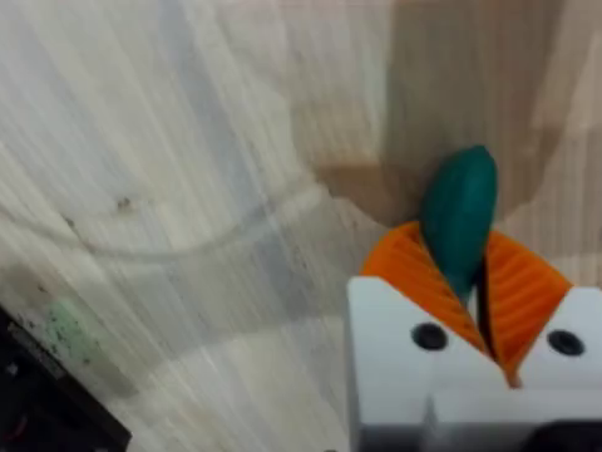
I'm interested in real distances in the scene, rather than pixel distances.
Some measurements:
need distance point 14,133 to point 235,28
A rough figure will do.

4 in

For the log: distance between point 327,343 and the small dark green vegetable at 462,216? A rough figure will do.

4 in

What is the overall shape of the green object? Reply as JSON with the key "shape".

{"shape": "elongated oval"}

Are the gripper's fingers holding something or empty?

The gripper's fingers are holding something between them.

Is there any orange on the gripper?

Yes, the gripper has orange ridged tips.

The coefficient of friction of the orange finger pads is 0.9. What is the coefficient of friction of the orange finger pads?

The coefficient of friction of the orange finger pads is 0.9.

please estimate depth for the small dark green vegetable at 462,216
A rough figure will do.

7 in

